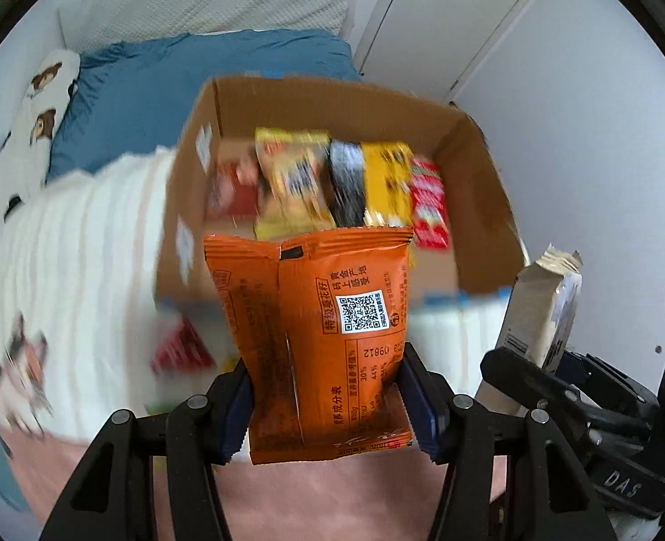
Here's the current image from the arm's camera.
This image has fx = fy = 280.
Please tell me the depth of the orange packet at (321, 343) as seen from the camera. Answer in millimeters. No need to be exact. Looks like 89 mm.
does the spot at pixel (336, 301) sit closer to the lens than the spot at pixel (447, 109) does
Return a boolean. True
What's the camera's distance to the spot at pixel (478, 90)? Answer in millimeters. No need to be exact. The spot at pixel (478, 90) sits about 1379 mm away.
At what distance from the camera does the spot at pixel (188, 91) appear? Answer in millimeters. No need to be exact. The depth is 700 mm.
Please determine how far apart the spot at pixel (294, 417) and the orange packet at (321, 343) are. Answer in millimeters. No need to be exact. Around 32 mm.
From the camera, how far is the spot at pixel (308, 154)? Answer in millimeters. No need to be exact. I'd estimate 342 mm.
